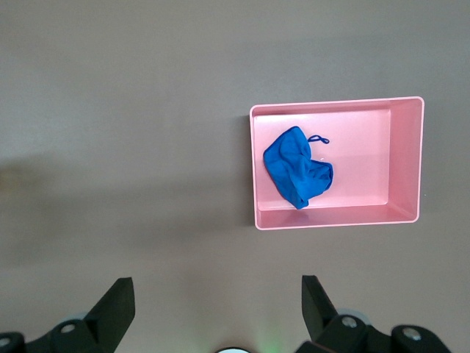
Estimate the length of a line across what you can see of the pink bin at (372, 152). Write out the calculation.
Physical size ≈ 33.1 cm
Edge pixels: (253, 167), (420, 159)
Size in the image = √((420 − 253)² + (167 − 159)²) = 167 px
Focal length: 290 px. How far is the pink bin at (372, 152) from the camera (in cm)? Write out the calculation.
Distance from the camera = focal length × physical size ÷ size in the image = 290 × 33.1 ÷ 167 = 57.5 cm
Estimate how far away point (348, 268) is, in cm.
67.7
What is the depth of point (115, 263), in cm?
68.7
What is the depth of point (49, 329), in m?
0.722
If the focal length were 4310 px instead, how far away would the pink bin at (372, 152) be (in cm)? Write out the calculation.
Distance from the camera = focal length × physical size ÷ size in the image = 4310 × 33.1 ÷ 167 = 854.3 cm
